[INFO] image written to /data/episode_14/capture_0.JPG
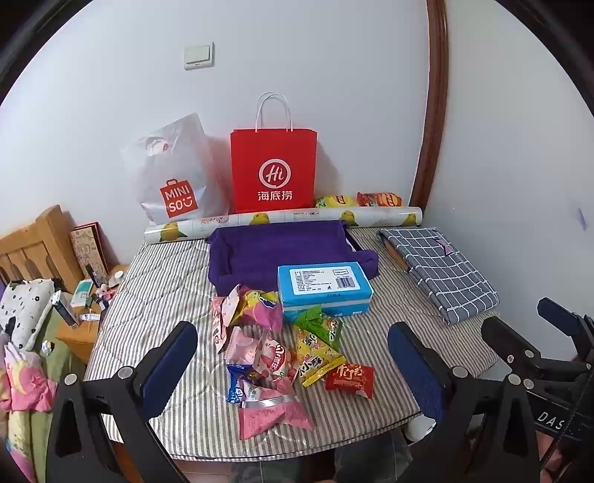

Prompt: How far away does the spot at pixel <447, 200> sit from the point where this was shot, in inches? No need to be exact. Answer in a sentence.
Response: It's roughly 27in from the lens.

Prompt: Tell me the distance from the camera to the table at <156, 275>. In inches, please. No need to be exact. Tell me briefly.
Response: Close to 18in.

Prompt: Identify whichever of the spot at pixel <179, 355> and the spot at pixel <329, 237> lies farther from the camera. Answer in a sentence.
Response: My answer is the spot at pixel <329, 237>.

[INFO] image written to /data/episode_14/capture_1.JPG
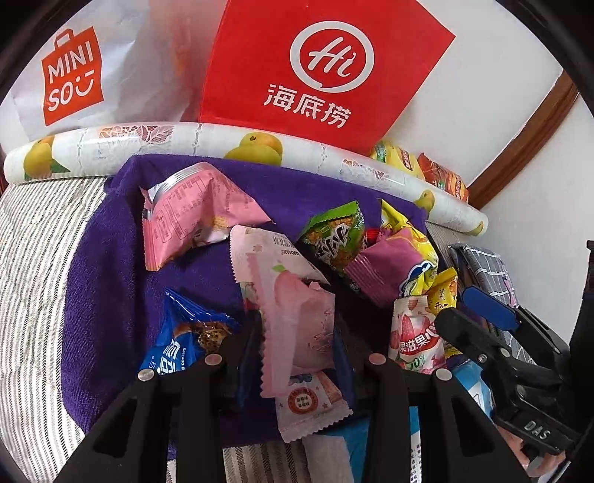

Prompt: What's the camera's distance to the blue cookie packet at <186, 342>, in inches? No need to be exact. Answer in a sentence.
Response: I'd estimate 4in.

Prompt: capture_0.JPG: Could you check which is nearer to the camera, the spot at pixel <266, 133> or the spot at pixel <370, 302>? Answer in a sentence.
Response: The spot at pixel <370, 302> is in front.

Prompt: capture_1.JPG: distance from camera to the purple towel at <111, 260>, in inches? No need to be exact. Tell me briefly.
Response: Close to 4in.

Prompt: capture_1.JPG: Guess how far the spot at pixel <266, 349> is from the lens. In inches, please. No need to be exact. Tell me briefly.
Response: Approximately 4in.

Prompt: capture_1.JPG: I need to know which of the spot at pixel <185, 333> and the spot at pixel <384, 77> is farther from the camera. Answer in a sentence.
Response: The spot at pixel <384, 77> is further.

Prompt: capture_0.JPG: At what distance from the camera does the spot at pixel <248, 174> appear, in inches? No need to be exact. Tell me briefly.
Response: Around 22in.

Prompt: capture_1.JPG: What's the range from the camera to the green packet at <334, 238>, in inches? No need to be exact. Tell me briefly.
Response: Somewhere near 7in.

